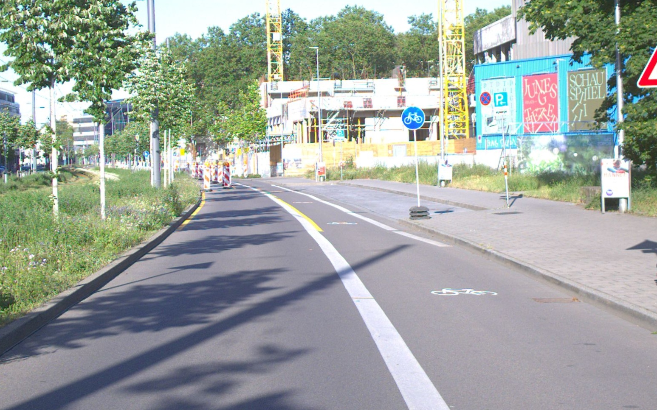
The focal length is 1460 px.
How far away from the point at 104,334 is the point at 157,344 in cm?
92

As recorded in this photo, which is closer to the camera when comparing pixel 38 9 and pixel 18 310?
pixel 18 310

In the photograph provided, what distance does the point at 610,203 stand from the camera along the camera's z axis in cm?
3607

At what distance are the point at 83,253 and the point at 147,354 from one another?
9824 mm

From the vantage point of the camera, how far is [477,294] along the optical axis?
56.0 ft

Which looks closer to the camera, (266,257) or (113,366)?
(113,366)

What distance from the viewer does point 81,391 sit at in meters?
9.61

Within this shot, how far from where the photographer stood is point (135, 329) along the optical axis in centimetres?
1310

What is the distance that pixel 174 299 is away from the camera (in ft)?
52.0

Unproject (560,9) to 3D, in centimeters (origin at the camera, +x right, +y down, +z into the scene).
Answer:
(555, -467, 3488)

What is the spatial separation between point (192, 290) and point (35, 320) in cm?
429

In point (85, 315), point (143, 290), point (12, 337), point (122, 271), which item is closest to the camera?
point (12, 337)

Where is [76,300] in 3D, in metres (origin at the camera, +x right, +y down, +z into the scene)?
(-2.58, 0.97, 14.89)

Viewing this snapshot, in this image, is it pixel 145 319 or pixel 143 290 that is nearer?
pixel 145 319

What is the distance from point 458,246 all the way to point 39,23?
8.32m

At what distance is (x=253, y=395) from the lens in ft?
31.1

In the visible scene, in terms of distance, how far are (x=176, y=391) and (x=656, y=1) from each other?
25.0 m

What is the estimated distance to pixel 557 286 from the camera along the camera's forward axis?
18427mm

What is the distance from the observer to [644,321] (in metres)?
14.1

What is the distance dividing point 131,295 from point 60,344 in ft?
14.4

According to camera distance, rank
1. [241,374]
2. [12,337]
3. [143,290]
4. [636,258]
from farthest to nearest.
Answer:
[636,258]
[143,290]
[12,337]
[241,374]

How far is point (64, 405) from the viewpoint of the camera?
9.09 metres

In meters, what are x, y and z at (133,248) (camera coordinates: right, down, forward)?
(-3.09, 0.68, 22.96)
